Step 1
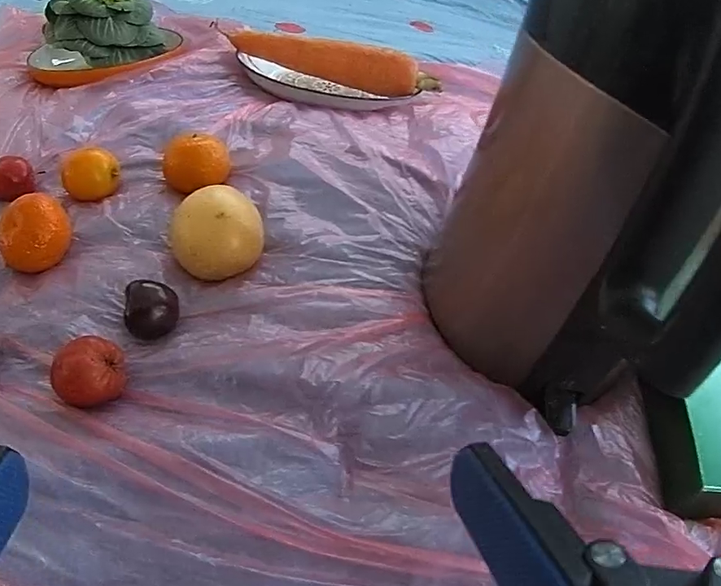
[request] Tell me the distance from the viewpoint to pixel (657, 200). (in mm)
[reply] Around 168 mm
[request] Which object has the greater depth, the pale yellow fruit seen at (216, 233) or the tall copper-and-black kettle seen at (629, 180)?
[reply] The pale yellow fruit
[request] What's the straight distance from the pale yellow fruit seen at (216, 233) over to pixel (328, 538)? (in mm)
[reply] Around 157 mm
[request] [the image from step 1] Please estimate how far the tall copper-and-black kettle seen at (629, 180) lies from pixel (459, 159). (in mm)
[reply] Around 199 mm
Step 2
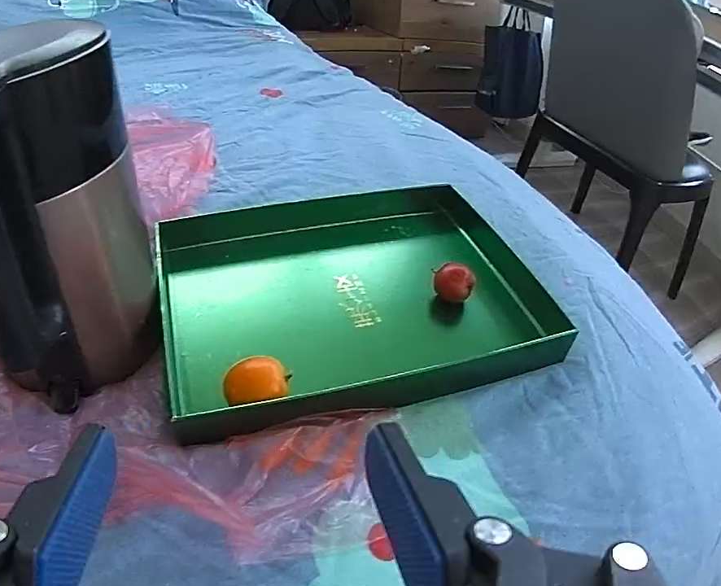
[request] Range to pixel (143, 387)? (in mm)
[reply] Around 317 mm
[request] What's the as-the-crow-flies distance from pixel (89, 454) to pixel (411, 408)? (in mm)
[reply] Around 256 mm
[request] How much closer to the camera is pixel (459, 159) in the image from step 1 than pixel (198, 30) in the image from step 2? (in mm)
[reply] 792 mm
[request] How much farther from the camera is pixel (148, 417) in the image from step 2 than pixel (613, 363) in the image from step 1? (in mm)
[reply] 66 mm
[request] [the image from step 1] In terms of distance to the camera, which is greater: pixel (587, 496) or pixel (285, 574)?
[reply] Pixel (587, 496)
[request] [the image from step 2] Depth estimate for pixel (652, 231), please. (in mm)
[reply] Around 1681 mm
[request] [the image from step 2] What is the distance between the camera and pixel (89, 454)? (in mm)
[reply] Around 92 mm
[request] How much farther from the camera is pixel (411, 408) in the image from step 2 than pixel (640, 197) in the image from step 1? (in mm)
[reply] 153 mm
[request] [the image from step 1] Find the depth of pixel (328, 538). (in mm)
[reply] Around 174 mm
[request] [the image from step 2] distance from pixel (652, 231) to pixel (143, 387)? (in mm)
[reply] Around 1898 mm
